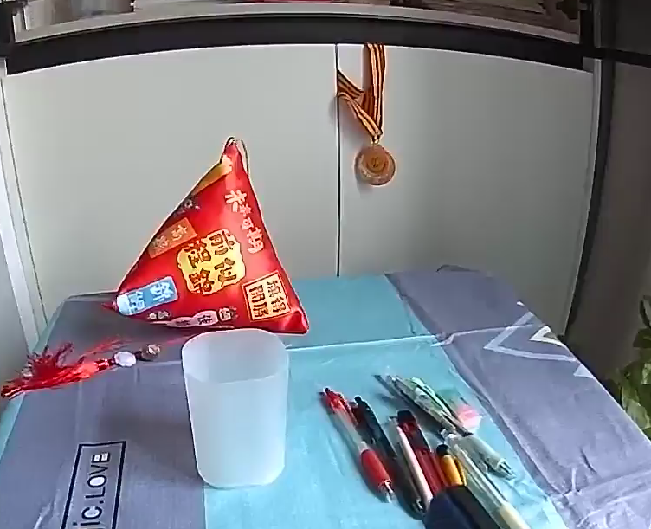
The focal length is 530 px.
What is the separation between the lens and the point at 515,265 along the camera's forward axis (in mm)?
1011

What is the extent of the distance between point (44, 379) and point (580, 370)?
546 mm

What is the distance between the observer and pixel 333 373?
1.629ft

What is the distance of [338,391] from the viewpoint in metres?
0.468

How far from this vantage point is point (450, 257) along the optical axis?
3.183 ft

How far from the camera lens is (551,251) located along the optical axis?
1020 millimetres

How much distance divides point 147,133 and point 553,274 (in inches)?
32.33

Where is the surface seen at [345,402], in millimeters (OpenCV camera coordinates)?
(19, 117, 447)

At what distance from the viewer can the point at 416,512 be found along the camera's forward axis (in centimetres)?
33.8

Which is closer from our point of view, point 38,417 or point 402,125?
point 38,417

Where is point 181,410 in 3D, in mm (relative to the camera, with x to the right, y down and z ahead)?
(-122, 125, 430)

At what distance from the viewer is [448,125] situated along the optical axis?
0.878 meters

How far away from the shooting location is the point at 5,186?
720 millimetres

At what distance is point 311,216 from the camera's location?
2.893 ft

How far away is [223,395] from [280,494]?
0.305ft

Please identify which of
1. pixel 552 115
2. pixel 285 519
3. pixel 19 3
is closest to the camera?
pixel 285 519

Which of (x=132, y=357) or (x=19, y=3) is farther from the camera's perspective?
(x=19, y=3)

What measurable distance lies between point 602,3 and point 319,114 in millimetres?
623

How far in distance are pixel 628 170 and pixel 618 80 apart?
0.184 meters

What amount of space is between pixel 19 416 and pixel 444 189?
2.478 ft

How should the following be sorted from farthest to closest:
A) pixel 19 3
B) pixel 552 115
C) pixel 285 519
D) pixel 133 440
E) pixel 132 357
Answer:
pixel 552 115
pixel 19 3
pixel 132 357
pixel 133 440
pixel 285 519

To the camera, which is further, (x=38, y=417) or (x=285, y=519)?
(x=38, y=417)

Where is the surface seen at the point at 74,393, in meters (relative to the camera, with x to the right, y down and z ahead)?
(-0.228, 0.116, 0.438)
